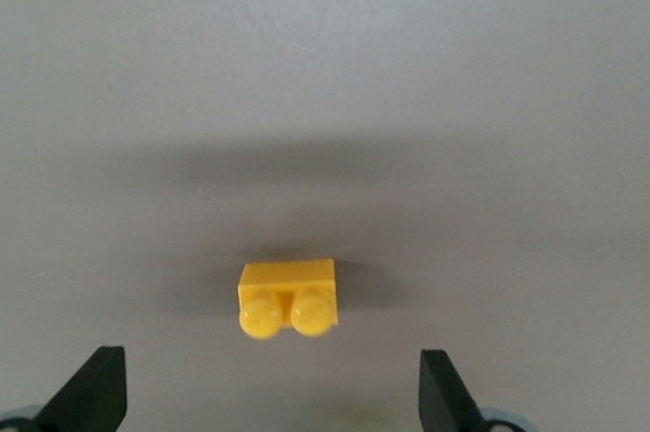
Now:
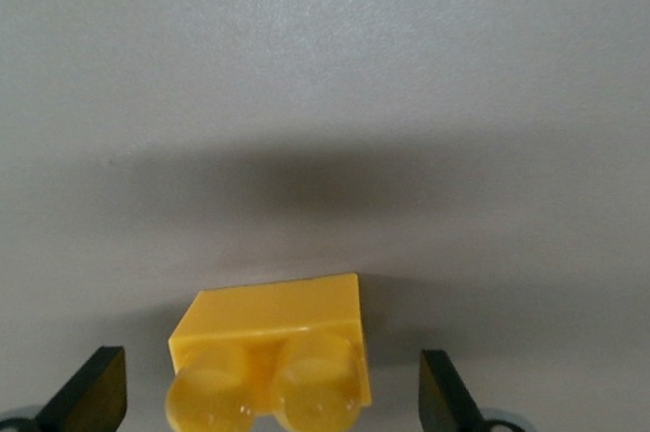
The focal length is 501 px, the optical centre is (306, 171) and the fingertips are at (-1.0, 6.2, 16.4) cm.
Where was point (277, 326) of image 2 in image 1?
[291, 282]
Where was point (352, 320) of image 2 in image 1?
[329, 281]
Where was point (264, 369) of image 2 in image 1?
[286, 304]
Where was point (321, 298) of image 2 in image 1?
[312, 270]
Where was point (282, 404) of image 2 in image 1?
[296, 319]
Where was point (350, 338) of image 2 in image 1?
[328, 290]
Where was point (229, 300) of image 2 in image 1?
[265, 269]
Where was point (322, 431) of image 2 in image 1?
[314, 332]
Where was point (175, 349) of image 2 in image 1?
[241, 290]
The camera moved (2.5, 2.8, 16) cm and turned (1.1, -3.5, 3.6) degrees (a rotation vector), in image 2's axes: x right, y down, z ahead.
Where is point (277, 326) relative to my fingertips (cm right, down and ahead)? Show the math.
Same point in image 1: (291, 282)
Lens distortion: small
Without the rotation = (291, 282) rotated by (-1.1, 3.5, -3.6) degrees = (329, 292)
Parallax in x = 329 − 277 = 52 px
Pixels from centre = 329 − 306 = 23 px
Depth = (focal length × move right − pixels from centre × move ahead) ÷ parallax = (501 × 2.5 − 23 × 16) ÷ 52 = (1252.5 − 368) ÷ 52 = 884.5 ÷ 52 = 17.0 cm
Right of the camera = (x − centre x) × depth ÷ focal length = (277 − 306) × 17.0 ÷ 501 = -1.0 cm
Down from the camera = (y − centre y) × depth ÷ focal length = (326 − 171) × 17.0 ÷ 501 = 5.3 cm
Offset = (right, down, depth) − fingertips = (-1.0, 5.3, 17.0) − (-1.0, 6.2, 16.4) = (0.0, -0.9, 0.6) cm
Would the fingertips close on that exact spot? maybe
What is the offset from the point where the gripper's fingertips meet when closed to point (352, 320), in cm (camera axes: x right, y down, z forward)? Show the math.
Same point in image 1: (329, 281)
Lens distortion: small
Without the rotation = (329, 281) rotated by (-1.1, 3.5, -3.6) degrees = (367, 289)
Parallax in y = 289 − 320 = -31 px
Pixels from centre = 289 − 171 = 118 px
Depth = (focal length × move down − pixels from centre × move ahead) ÷ parallax = (501 × 2.8 − 118 × 16) ÷ (-31) = (1402.8 − 1888) ÷ (-31) = -485.2 ÷ (-31) = 15.7 cm
Right of the camera = (x − centre x) × depth ÷ focal length = (352 − 306) × 15.7 ÷ 501 = 1.4 cm
Down from the camera = (y − centre y) × depth ÷ focal length = (320 − 171) × 15.7 ÷ 501 = 4.7 cm
Offset = (right, down, depth) − fingertips = (1.4, 4.7, 15.7) − (-1.0, 6.2, 16.4) = (2.4, -1.5, -0.7) cm
Would the fingertips close on that exact spot? maybe
